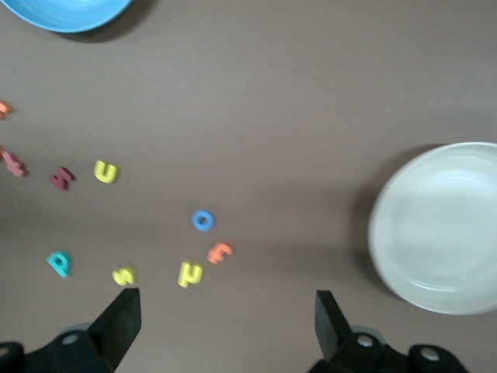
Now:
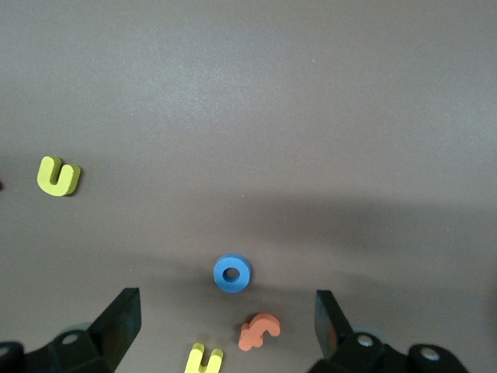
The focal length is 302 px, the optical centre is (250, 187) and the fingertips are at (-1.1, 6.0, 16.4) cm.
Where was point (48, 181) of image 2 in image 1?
[100, 174]
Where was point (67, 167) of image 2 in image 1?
[111, 166]
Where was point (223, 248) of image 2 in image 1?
[198, 206]
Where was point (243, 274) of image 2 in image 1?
[210, 221]
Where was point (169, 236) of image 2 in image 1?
[168, 201]
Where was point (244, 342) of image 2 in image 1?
[212, 258]
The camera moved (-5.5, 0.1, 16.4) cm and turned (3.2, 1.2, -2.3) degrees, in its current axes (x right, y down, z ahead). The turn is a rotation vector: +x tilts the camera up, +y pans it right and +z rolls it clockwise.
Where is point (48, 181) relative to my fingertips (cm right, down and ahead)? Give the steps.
In image 1: (100, 174)
Lens distortion: small
Without the rotation = (100, 174) rotated by (-3.2, -1.2, 2.3) degrees = (93, 185)
Shift in x = 93 - 48 = 45 px
Pixels from centre = 93 - 250 = -157 px
Depth = (focal length * move right - pixels from centre * move ahead) / shift = (302 * (-5.5) - (-157) * 16.4) / 45 = (-1661 - (-2574.8)) / 45 = 913.8 / 45 = 20.3 cm
Right of the camera ~ -13.8 cm
Down from the camera ~ -0.4 cm
From the fingertips = (right, down, depth) - fingertips = (-13.8, -0.4, 20.3) - (-1.1, 6.0, 16.4) = (-12.7, -6.4, 3.9) cm
Between the fingers? no
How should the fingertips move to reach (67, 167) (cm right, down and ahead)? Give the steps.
In image 1: (111, 166)
Lens distortion: small
Without the rotation = (111, 166) rotated by (-3.2, -1.2, 2.3) degrees = (104, 177)
Shift in x = 104 - 67 = 37 px
Pixels from centre = 104 - 250 = -146 px
Depth = (focal length * move right - pixels from centre * move ahead) / shift = (302 * (-5.5) - (-146) * 16.4) / 37 = (-1661 - (-2394.4)) / 37 = 733.4 / 37 = 19.8 cm
Right of the camera ~ -12.2 cm
Down from the camera ~ -1.3 cm
From the fingertips = (right, down, depth) - fingertips = (-12.2, -1.3, 19.8) - (-1.1, 6.0, 16.4) = (-11.1, -7.3, 3.4) cm
Between the fingers? no
